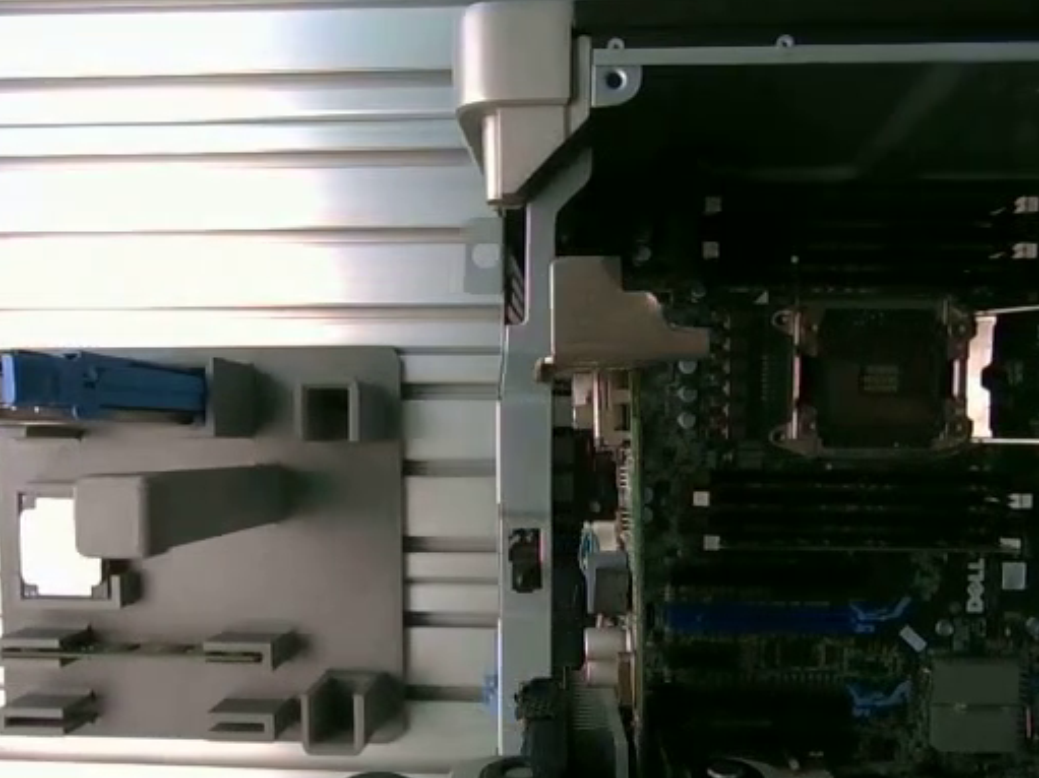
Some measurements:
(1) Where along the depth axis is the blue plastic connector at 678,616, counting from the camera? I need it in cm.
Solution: 39.1
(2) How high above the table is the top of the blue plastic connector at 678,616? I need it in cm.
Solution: 2.5
